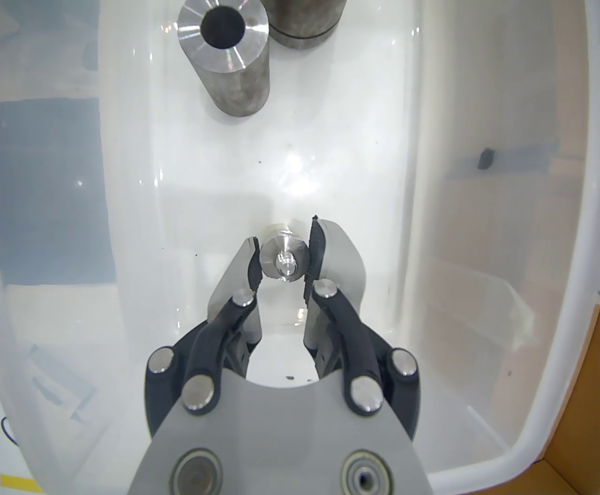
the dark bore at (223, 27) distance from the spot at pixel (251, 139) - 5.9 cm
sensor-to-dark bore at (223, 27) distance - 8.9 cm
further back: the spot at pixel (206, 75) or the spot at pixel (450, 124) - the spot at pixel (450, 124)
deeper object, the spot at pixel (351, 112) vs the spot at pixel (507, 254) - the spot at pixel (351, 112)
